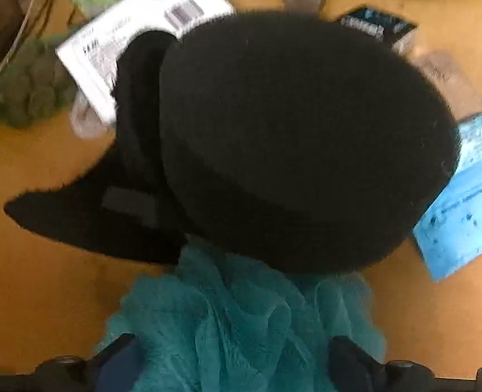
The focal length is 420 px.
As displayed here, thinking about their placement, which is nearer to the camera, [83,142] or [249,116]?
[249,116]

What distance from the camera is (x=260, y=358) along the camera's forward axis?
0.13 metres

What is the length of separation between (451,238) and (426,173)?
0.09m

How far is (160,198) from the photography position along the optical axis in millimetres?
161

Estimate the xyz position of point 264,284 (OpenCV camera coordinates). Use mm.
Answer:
(8, 30, 142)

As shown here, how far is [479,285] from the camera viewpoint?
7.94 inches

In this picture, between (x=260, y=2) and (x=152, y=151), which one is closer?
(x=152, y=151)

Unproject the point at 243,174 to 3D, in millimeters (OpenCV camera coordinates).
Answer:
(1, -6, 126)

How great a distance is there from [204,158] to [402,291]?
14.6cm

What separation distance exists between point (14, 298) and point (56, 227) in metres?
0.15

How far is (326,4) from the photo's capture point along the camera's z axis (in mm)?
327

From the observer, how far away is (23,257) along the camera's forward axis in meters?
0.30

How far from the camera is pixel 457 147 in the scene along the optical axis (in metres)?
0.15

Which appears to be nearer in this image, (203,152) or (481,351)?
(203,152)

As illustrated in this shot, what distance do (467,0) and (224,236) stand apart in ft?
1.02

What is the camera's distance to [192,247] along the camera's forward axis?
6.26 inches

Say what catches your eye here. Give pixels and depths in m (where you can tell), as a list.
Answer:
- black foam cushion [296, 132]: 0.136 m
- teal mesh bath pouf [240, 357]

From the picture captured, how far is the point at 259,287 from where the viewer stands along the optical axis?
0.465ft
